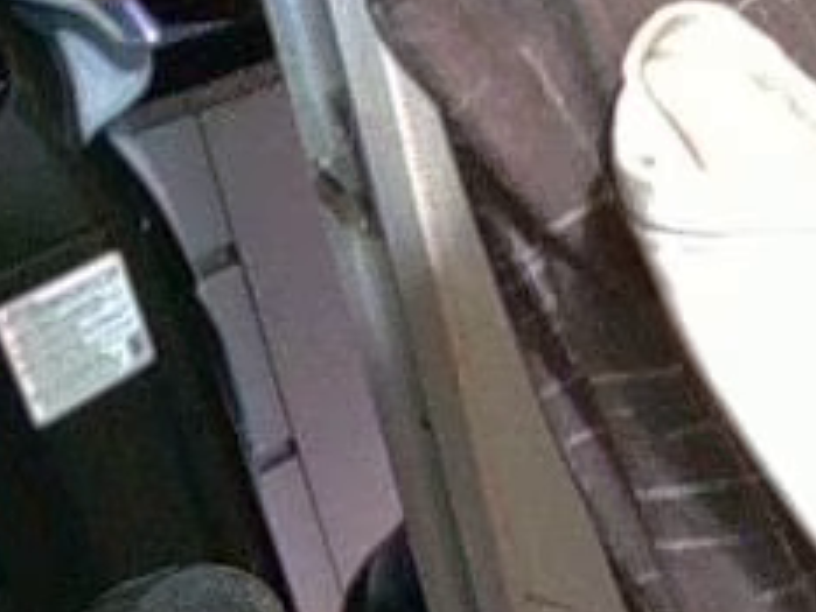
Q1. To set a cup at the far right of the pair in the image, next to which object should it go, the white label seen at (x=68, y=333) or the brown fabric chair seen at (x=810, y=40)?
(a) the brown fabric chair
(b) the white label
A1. a

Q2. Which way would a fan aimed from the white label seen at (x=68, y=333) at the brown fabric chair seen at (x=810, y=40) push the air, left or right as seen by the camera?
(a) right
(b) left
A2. a

